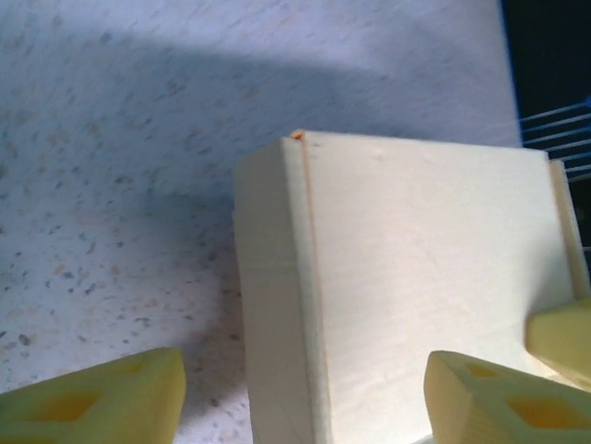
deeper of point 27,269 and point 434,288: point 434,288
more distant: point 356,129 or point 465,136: point 465,136
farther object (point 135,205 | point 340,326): point 135,205
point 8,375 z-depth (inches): 4
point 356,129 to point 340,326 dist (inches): 7
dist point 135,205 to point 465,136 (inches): 14
